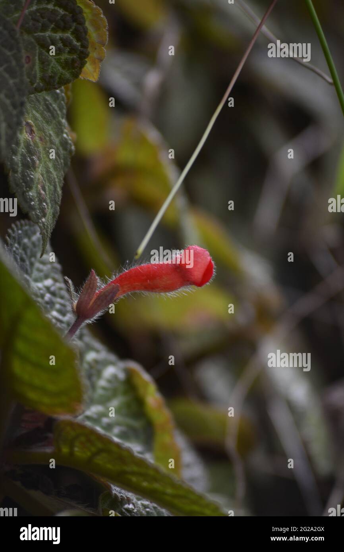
how long is the thing, the hairy flower tube
(1) 30 millimeters
(2) 16 millimeters
Answer: 1
Estimate depth: the hairy flower tube.
(1) 341 millimeters
(2) 43 millimeters
(3) 86 millimeters
(4) 171 millimeters
Answer: 4
Tell me the distance from the camera to the green leaf near (118, 469).
(1) 76 millimeters
(2) 114 millimeters
(3) 170 millimeters
Answer: 3
